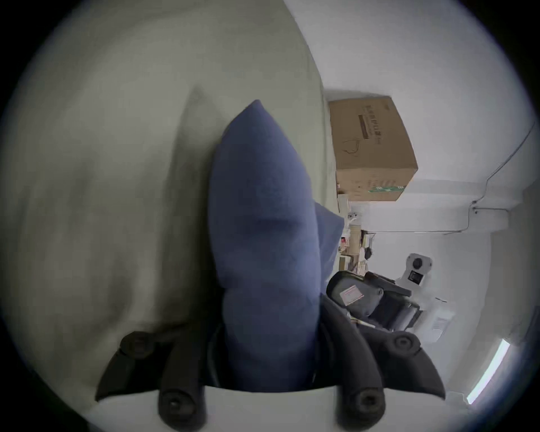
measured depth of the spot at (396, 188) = 83.5 centimetres
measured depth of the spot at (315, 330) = 6.1 centimetres
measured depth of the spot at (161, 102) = 4.6 centimetres
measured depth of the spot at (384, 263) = 211.3 centimetres
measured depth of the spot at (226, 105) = 8.2 centimetres
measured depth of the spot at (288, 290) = 6.3 centimetres
